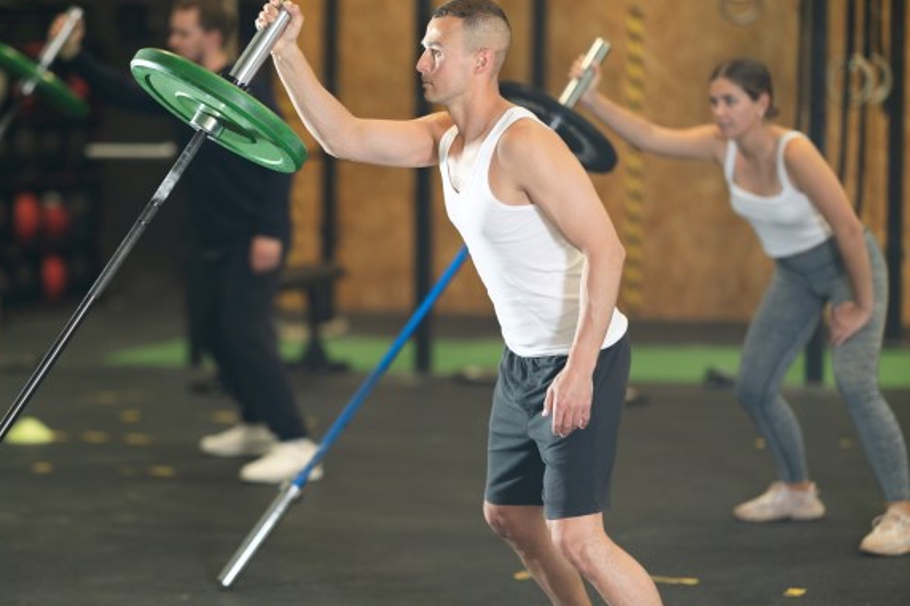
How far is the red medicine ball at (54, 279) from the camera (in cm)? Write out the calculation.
Edges: (55, 254), (54, 300)
Actual size ≈ 28.6 cm
Size in pixels = √((55 − 54)² + (300 − 254)²) = 46 px
Focal length ≈ 3840 px
Depth = focal length × actual size ÷ size in pixels = 3840 × 28.6 ÷ 46 = 2387.5 cm
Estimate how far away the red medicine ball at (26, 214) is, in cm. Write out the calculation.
Edges: (26, 192), (26, 242)
Actual size ≈ 30.3 cm
Size in pixels = 242 − 192 = 50 px
Depth = focal length × actual size ÷ size in pixels = 3840 × 30.3 ÷ 50 = 2327.0 cm
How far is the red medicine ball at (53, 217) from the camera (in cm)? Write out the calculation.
Edges: (54, 191), (56, 238)
Actual size ≈ 29.0 cm
Size in pixels = √((56 − 54)² + (238 − 191)²) = 47 px
Depth = focal length × actual size ÷ size in pixels = 3840 × 29.0 ÷ 47 = 2369.4 cm
